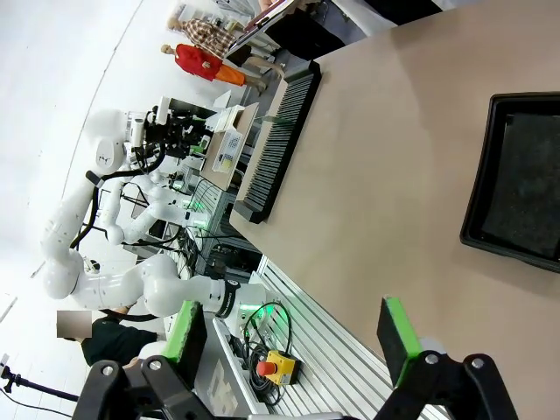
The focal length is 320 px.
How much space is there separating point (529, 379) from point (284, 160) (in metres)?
0.738

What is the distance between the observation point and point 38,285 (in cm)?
328.3

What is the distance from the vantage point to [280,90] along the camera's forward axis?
1078mm

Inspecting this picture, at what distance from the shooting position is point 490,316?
0.278 meters

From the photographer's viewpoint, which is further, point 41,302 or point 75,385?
point 41,302

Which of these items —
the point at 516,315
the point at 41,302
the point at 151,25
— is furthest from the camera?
the point at 151,25

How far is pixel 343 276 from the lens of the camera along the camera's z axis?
52.1 cm

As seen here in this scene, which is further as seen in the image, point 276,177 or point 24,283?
point 24,283

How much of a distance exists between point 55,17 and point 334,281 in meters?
5.494

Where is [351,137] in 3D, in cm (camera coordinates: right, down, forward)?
(14.3, -15.9, 62.0)

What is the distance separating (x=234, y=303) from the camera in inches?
38.10

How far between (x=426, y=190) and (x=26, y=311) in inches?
162.18

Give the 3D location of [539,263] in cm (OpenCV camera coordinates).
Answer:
(24.2, 4.5, 22.3)

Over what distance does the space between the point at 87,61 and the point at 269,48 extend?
9.255 ft

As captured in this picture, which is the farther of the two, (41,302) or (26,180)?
(26,180)

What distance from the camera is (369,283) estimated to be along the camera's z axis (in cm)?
46.3

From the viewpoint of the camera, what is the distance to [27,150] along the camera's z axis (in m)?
3.577

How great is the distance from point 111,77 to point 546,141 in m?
5.118

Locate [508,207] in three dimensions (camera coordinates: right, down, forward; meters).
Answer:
(0.248, -0.009, 0.282)

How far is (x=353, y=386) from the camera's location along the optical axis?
599 millimetres

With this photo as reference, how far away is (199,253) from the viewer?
6.549ft

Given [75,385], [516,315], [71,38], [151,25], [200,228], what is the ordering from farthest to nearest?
[151,25] > [71,38] > [75,385] > [200,228] > [516,315]

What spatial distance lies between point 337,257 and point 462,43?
43.5 cm
